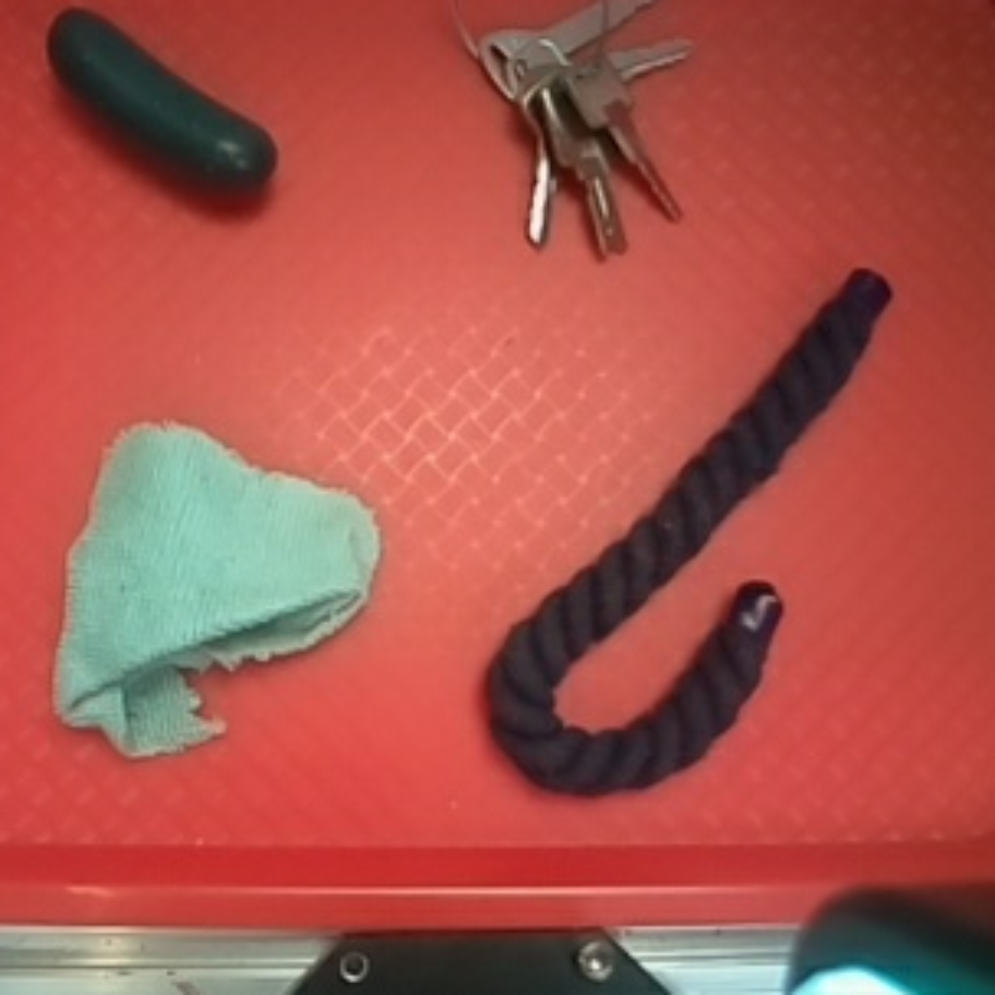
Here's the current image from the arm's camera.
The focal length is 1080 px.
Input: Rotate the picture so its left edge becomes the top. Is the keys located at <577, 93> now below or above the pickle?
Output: Below.
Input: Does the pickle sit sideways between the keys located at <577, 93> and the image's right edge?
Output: No.
